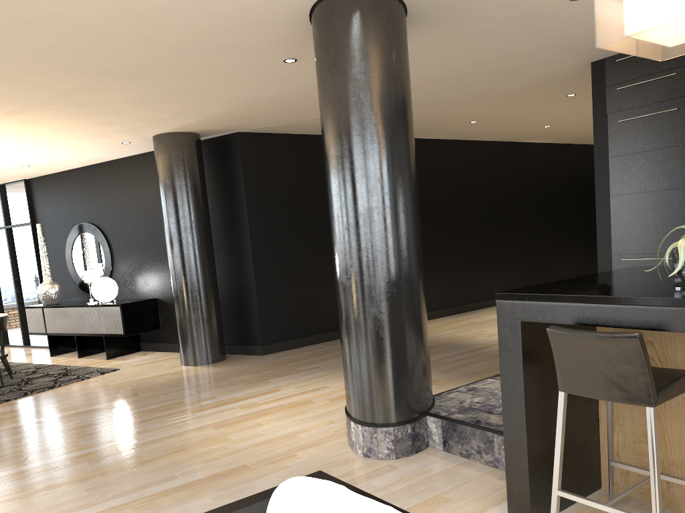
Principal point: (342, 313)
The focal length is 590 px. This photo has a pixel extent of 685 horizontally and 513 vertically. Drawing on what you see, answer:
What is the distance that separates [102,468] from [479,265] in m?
7.18

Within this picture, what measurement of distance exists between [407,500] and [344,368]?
105cm

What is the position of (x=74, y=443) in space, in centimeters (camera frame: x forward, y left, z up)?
(449, 204, -100)

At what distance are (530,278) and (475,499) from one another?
26.7 ft

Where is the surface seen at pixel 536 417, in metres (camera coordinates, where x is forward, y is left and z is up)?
(2.63, -0.87, -0.47)

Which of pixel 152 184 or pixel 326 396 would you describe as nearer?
pixel 326 396

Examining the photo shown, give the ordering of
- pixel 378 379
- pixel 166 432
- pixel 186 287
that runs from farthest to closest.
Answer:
pixel 186 287 → pixel 166 432 → pixel 378 379

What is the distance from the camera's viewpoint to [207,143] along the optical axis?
289 inches

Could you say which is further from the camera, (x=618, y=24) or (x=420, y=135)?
(x=420, y=135)

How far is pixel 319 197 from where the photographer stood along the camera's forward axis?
306 inches

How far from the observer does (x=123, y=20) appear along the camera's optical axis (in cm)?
344

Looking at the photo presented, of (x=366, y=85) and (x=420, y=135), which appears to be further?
(x=420, y=135)

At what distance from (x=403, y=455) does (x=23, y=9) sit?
10.8 feet

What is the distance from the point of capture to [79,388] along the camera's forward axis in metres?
6.43

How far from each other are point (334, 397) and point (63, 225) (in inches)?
241

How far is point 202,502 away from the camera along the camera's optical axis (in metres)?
3.24

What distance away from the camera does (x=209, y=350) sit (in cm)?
711

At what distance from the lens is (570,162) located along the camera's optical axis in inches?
436

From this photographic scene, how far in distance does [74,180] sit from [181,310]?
3.33 meters

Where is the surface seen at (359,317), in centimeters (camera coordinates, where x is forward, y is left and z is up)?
(356, -10, -3)

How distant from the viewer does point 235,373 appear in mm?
6499

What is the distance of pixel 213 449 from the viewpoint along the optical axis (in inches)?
161

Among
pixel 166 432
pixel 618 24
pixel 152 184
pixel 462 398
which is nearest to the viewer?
pixel 618 24
